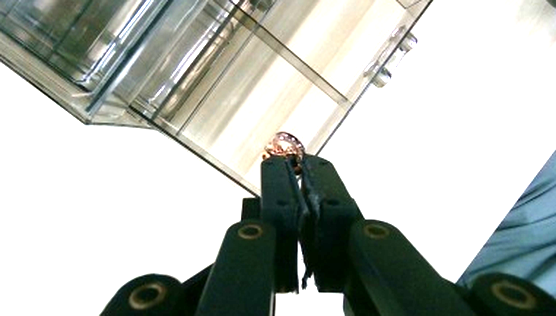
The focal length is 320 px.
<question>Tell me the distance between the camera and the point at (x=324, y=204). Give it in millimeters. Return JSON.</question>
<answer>{"answer_mm": 80}</answer>
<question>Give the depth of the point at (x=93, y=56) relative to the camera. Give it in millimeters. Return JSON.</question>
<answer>{"answer_mm": 209}</answer>
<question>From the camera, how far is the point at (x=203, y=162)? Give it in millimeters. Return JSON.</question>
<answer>{"answer_mm": 221}</answer>
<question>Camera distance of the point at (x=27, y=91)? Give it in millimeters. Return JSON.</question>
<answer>{"answer_mm": 205}</answer>
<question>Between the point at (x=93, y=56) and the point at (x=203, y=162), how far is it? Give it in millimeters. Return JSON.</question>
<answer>{"answer_mm": 102}</answer>
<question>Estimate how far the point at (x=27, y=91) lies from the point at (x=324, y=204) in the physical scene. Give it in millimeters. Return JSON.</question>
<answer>{"answer_mm": 225}</answer>
